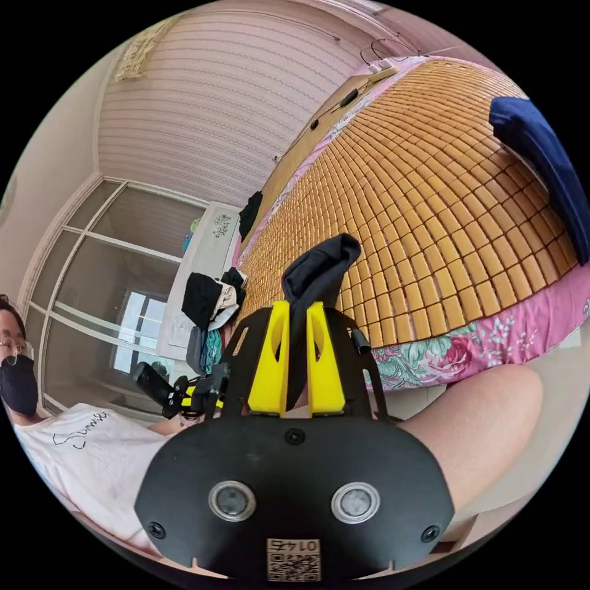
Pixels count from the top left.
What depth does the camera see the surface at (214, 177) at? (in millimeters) 1483 millimeters from the camera.
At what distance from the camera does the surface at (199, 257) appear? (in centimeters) Depth: 147.2 centimeters.
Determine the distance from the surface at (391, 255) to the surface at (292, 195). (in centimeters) Somewhere around 66.2 centimeters.
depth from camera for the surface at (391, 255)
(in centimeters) About 23.9 centimeters from the camera.
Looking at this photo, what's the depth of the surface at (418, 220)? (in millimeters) Looks like 202 millimeters.
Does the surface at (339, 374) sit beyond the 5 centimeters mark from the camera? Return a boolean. true
